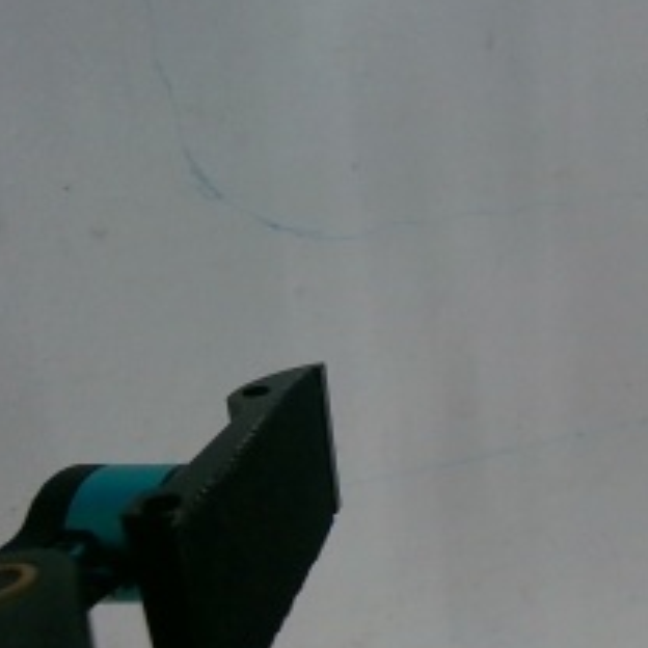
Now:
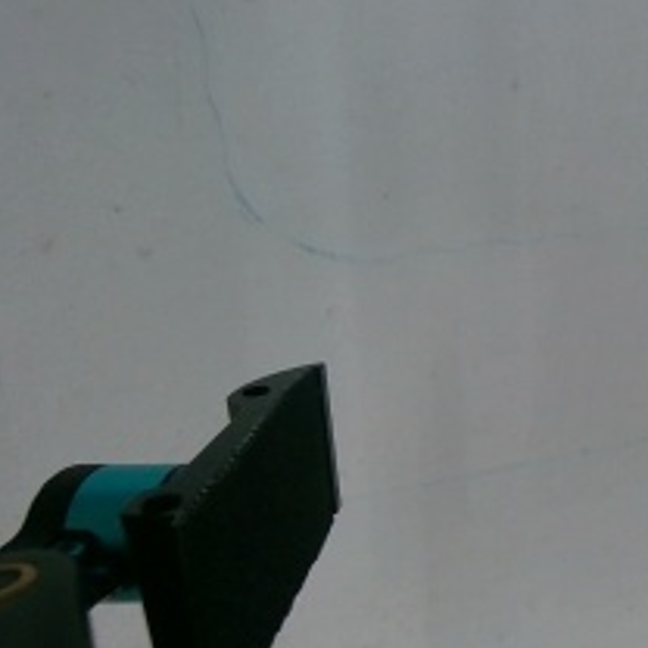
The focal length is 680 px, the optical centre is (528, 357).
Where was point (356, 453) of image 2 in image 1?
[335, 440]
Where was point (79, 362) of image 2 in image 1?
[38, 351]
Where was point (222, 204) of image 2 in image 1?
[180, 179]
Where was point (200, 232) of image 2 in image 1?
[158, 210]
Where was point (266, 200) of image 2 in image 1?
[226, 175]
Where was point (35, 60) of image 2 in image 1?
out of view
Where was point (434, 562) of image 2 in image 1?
[423, 552]
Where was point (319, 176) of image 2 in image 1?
[282, 147]
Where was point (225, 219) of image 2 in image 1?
[184, 196]
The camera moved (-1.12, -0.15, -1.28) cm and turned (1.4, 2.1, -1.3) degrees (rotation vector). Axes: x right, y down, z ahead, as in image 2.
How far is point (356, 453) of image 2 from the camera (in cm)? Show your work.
Match in image 1: (335, 440)
Lens distortion: small
Corrected for the turn = (335, 440) rotated by (-1.4, -2.1, 1.3) degrees = (305, 453)
Disparity in x = 305 - 356 = -51 px
Pixels from centre = 305 - 528 = -223 px
Depth = (focal length * move right - pixels from centre * move ahead) / disparity = (680 * (-1.12) - (-223) * (-1.28)) / (-51) = (-761.6 - 285.44) / (-51) = -1047.04 / (-51) = 20.5 cm
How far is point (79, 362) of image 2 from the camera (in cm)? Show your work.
Match in image 1: (38, 351)
Lens distortion: small
Corrected for the turn = (38, 351) rotated by (-1.4, -2.1, 1.3) degrees = (-1, 356)
Disparity in x = -1 - 79 = -80 px
Pixels from centre = -1 - 528 = -529 px
Depth = (focal length * move right - pixels from centre * move ahead) / disparity = (680 * (-1.12) - (-529) * (-1.28)) / (-80) = (-761.6 - 677.12) / (-80) = -1438.72 / (-80) = 18.0 cm
